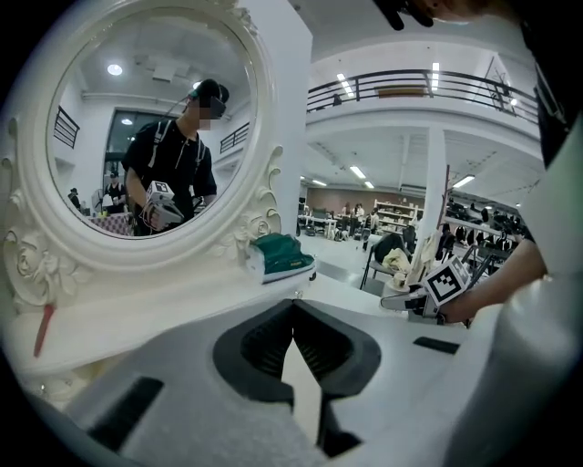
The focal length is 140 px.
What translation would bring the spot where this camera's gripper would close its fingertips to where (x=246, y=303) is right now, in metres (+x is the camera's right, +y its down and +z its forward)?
(-0.090, 0.078, 0.122)

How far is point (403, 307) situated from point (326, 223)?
4.816 metres

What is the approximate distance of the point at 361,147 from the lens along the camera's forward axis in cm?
270.4

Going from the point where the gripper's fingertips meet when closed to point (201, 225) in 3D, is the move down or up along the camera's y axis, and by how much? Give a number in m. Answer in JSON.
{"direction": "up", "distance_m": 0.067}

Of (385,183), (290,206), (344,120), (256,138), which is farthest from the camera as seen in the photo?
(385,183)

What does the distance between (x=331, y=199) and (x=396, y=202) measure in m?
2.406

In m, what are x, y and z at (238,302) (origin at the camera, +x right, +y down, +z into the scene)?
(-0.096, 0.128, 0.227)

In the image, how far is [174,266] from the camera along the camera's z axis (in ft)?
0.701

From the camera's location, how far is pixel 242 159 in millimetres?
300

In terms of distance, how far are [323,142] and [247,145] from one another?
325.5 centimetres

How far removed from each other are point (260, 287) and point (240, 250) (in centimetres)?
10.9

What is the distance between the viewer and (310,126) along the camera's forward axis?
7.914ft

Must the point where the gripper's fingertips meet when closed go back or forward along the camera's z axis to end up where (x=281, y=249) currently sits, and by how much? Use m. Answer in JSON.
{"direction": "forward", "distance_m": 0.204}

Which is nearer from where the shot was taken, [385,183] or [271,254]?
[271,254]

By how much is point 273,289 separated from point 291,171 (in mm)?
385

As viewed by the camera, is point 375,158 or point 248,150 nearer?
point 248,150

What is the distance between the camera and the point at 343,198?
4629 millimetres

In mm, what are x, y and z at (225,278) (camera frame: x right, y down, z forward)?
(-143, 101, 275)

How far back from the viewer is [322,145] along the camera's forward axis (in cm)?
300.3

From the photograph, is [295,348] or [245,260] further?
[245,260]

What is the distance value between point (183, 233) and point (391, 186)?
18.764ft

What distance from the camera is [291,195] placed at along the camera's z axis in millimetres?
493

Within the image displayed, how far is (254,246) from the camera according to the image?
30.7 centimetres

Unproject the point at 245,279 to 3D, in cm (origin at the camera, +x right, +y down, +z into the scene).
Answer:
(-9.9, 10.3, 28.2)

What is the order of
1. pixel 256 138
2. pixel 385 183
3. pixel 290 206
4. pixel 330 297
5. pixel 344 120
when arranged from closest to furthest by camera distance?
pixel 256 138
pixel 330 297
pixel 290 206
pixel 344 120
pixel 385 183

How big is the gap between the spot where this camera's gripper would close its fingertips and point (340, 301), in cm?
34.8

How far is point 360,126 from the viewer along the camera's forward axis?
1836 mm
